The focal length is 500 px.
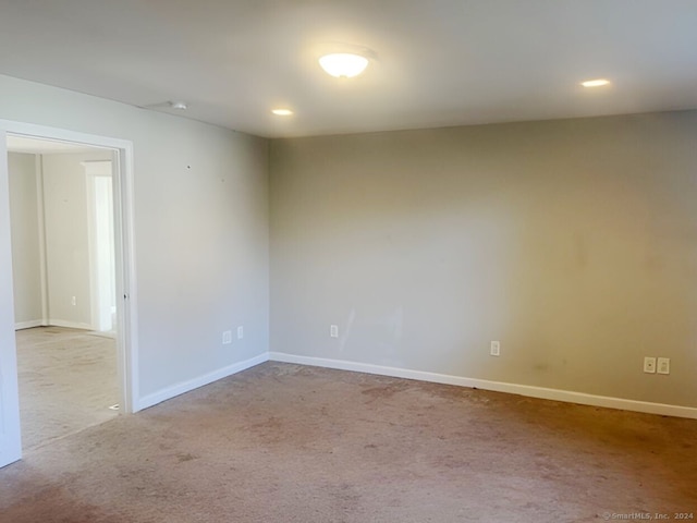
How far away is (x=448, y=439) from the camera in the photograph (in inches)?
137

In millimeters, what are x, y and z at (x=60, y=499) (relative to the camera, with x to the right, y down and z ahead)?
(-1543, 1275, 2695)

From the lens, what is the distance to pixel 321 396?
436 centimetres

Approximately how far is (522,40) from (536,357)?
112 inches

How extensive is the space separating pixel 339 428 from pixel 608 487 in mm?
1740

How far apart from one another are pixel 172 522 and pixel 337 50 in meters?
2.46

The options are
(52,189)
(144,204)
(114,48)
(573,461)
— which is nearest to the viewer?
(114,48)

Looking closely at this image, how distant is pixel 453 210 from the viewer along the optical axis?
4.59 m

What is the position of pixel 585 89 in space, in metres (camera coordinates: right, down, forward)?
(1.52, -1.10, 3.23)

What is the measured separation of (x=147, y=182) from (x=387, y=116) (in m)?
2.00

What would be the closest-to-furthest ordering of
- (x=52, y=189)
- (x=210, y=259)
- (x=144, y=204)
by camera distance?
(x=144, y=204)
(x=210, y=259)
(x=52, y=189)

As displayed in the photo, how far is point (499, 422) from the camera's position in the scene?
12.4 feet

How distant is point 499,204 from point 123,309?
3.23 m

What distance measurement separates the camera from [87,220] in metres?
6.99

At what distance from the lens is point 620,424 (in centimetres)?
374

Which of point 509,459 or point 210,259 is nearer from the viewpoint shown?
point 509,459

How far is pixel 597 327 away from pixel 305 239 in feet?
9.37

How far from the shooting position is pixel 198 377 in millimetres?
4594

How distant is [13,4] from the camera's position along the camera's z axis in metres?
2.00

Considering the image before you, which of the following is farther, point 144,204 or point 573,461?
point 144,204

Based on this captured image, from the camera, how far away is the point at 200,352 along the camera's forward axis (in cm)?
461

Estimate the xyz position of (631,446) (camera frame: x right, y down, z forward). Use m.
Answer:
(1.89, 1.23, 3.36)
